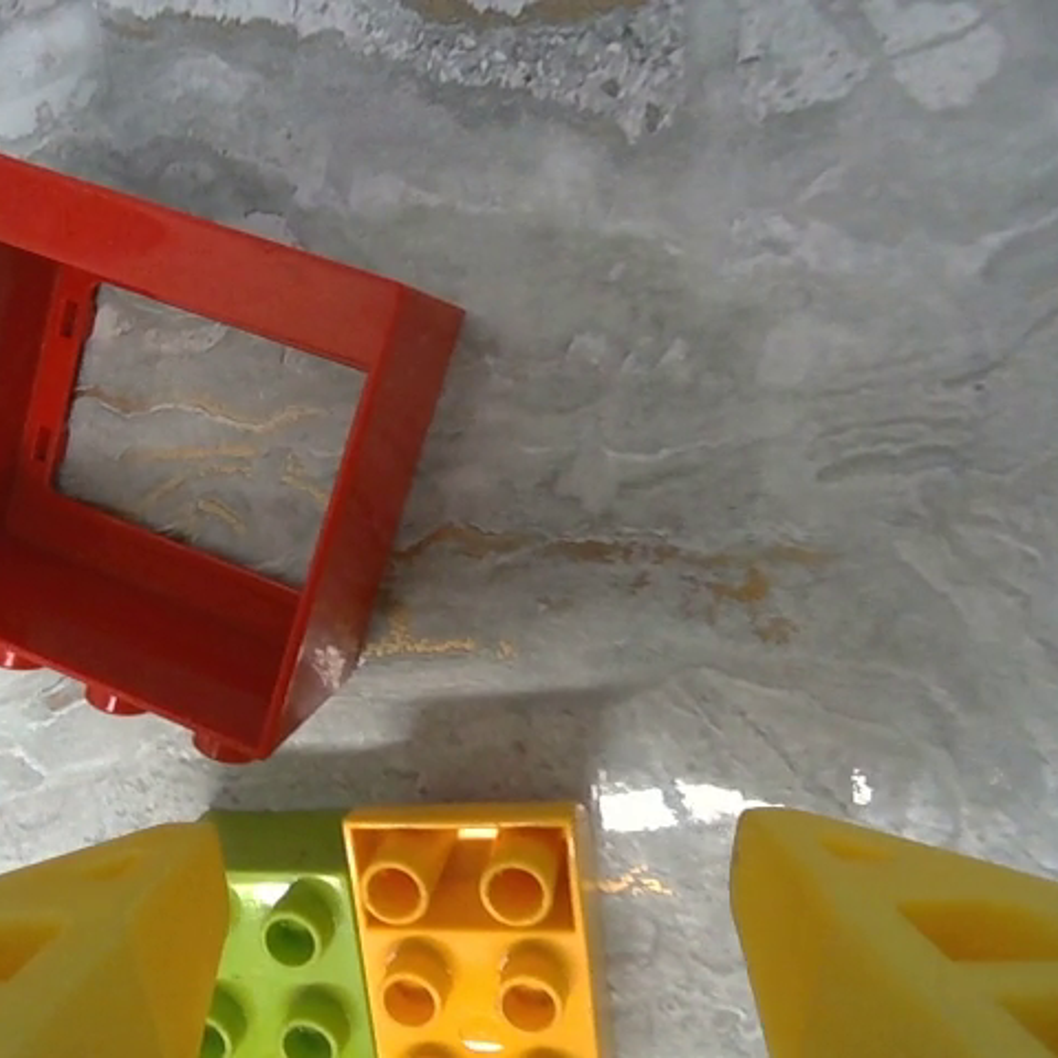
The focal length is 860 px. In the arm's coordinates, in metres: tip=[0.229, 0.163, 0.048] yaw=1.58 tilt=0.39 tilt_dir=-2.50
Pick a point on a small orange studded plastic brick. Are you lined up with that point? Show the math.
Small orange studded plastic brick: at (472, 893)
Spot straight below the gripper: (533, 736)
Error right in the image ~ -0.005 m
Error up in the image ~ -0.017 m
Image right, in the arm's axes = (cos(yaw), sin(yaw)) = (cos(1.58), sin(1.58)) = (-0.009, 1.000)
Image up, in the arm's axes = (-sin(yaw), cos(yaw)) = (-1.000, -0.009)
Move = error right * image right + error up * image up = -0.005 * (-0.009, 1.000) + (-0.017) * (-1.000, -0.009) = (0.017, -0.005) m
New position = tip + move = (0.229, 0.163) + (0.017, -0.005) = (0.246, 0.158) m
Distance to move = sqrt(0.017**2 + (-0.005)**2) = 0.018 m
Lined up (within 0.02 m)? 0.018 < 0.02, so yes
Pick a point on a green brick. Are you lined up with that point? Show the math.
Green brick: at (292, 992)
Spot straight below the gripper: (533, 736)
Error right in the image ~ -0.032 m
Error up in the image ~ -0.035 m
Image right, in the arm's axes = (cos(yaw), sin(yaw)) = (cos(1.58), sin(1.58)) = (-0.009, 1.000)
Image up, in the arm's axes = (-sin(yaw), cos(yaw)) = (-1.000, -0.009)
Move = error right * image right + error up * image up = -0.032 * (-0.009, 1.000) + (-0.035) * (-1.000, -0.009) = (0.035, -0.032) m
New position = tip + move = (0.229, 0.163) + (0.035, -0.032) = (0.264, 0.131) m
Distance to move = sqrt(0.035**2 + (-0.032)**2) = 0.047 m
Lined up (within 0.02 m)? 0.047 >= 0.02, so no
